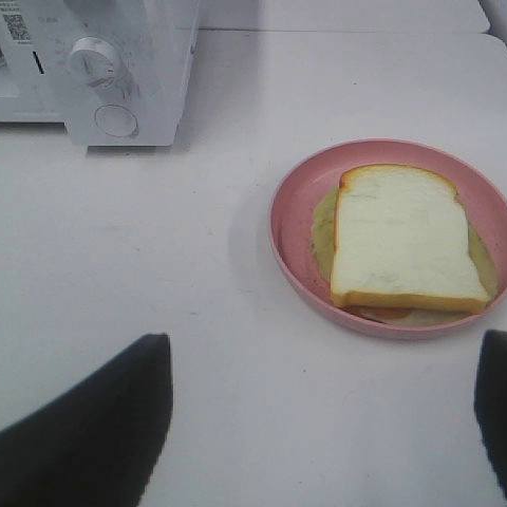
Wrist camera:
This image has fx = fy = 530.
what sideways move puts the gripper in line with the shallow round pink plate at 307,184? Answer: 0.8 centimetres to the left
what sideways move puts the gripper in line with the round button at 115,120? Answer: 18.1 centimetres to the left
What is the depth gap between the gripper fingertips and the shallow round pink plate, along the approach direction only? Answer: 36.8 centimetres
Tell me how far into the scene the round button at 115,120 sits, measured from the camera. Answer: 47.8 centimetres
